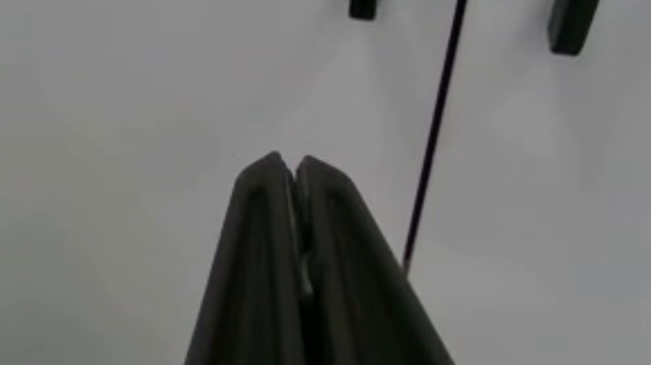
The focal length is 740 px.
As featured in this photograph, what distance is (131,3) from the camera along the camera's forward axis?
0.330 m

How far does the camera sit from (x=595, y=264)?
0.386 m

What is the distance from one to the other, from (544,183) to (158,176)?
7.78 inches

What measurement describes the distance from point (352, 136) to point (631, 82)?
4.80 inches

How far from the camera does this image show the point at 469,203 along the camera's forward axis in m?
0.374

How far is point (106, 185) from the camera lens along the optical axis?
0.406m

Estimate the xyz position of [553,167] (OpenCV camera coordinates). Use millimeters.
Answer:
(103, -6, 353)

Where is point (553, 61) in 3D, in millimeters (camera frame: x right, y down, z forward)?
(93, -50, 320)

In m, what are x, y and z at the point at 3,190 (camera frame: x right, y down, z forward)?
(-0.196, 0.005, 0.423)

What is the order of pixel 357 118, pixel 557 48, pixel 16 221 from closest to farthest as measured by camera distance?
pixel 557 48
pixel 357 118
pixel 16 221

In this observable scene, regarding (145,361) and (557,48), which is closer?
(557,48)

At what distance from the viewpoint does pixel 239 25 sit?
0.329 meters

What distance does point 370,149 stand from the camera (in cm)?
36.3

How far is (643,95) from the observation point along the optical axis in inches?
12.73

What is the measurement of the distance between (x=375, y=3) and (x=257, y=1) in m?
0.057

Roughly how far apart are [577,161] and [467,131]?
0.051 meters

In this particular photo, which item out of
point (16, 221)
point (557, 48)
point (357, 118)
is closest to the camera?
point (557, 48)

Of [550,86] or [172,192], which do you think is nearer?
[550,86]

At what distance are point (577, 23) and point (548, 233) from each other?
0.418 ft

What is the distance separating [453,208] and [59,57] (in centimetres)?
21.2

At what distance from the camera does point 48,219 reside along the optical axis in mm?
432

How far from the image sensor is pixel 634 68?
1.039 feet
